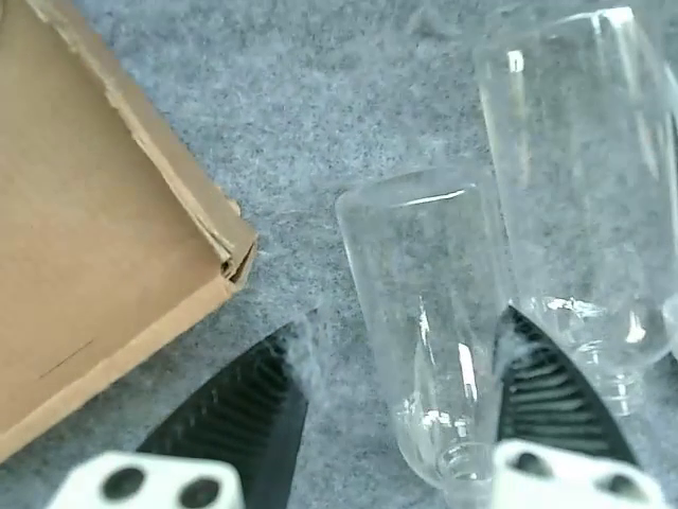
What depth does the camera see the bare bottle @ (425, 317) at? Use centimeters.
15.6
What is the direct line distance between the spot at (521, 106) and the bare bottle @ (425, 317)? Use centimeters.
7.1
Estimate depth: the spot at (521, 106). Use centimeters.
14.3
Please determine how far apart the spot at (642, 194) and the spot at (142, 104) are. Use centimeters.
15.0
